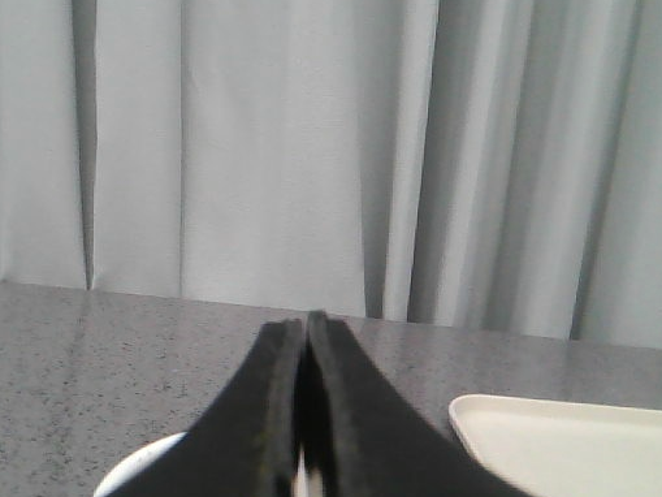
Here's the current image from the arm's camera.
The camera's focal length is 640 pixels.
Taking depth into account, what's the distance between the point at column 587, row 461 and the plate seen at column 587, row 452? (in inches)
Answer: 0.5 inches
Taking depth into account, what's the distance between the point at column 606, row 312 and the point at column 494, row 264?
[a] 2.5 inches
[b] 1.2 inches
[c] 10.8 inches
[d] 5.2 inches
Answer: d
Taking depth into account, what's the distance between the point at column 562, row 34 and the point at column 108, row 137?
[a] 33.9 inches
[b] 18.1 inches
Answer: b
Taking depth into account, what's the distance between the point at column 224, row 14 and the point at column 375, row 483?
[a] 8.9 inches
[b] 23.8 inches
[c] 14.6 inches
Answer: b
